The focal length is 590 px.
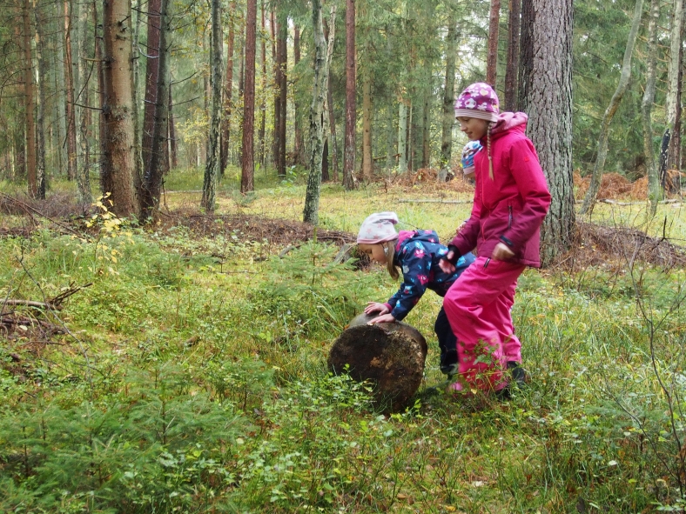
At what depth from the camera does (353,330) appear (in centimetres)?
441

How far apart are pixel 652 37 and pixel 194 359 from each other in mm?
15863

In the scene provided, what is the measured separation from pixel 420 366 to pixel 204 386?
160cm

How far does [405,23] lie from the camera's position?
931 inches

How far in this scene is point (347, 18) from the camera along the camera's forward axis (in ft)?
67.1

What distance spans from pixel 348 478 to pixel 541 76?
21.5 feet

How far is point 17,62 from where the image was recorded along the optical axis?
1672cm

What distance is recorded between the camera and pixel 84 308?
5.71m

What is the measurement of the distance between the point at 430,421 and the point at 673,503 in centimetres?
155

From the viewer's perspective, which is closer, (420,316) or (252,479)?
(252,479)

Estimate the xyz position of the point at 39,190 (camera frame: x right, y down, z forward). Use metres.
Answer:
(-7.85, -1.71, 15.59)

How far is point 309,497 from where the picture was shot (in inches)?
118

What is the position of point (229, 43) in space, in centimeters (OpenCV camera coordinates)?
(-329, -622, 1746)

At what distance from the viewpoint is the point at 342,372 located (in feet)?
14.4

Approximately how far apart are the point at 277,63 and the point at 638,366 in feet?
76.6

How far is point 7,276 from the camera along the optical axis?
20.5 ft

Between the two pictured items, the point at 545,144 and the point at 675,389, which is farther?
the point at 545,144

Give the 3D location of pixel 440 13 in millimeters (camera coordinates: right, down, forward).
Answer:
(4135, -10361, 25405)

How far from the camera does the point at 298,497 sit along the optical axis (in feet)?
9.96

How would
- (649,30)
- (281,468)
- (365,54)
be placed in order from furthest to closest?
(365,54) > (649,30) > (281,468)

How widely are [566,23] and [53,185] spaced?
66.6ft

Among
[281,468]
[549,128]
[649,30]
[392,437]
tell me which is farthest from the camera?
[649,30]

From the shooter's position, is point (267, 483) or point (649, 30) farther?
point (649, 30)
